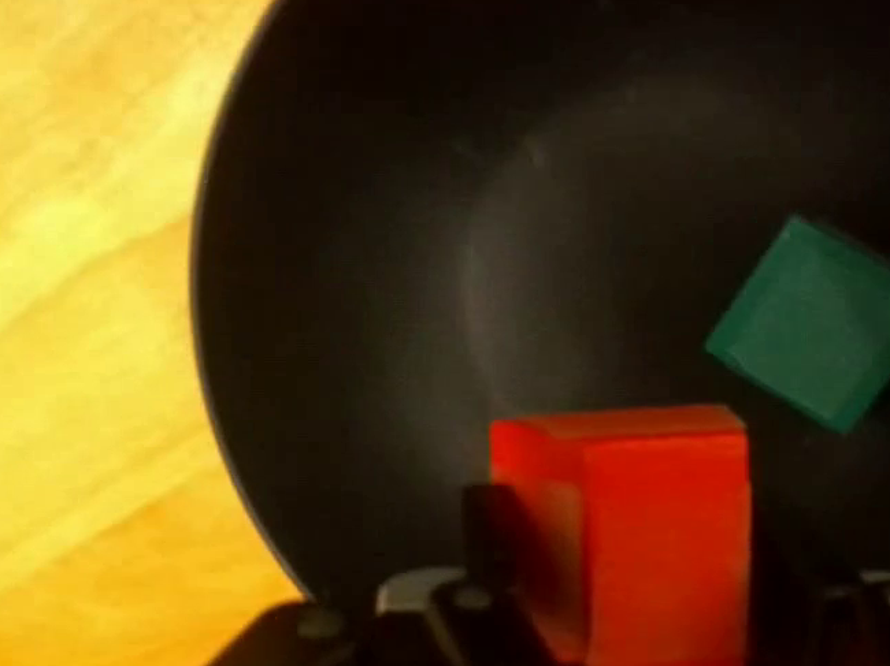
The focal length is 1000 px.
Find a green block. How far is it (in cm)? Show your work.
Position in the image: (826, 323)
Edges: (777, 395), (873, 253)
Span in the image = √((873 − 777)² + (395 − 253)²) = 171 px
True span ≈ 3.2 cm
Distance = focal length × true span / span in the image = 1000 × 3.2 / 171 = 18.7 cm
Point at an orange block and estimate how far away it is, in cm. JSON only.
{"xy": [666, 557], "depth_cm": 13.9}
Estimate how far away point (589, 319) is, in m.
0.24
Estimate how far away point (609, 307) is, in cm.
23.9
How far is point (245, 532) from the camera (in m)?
0.29
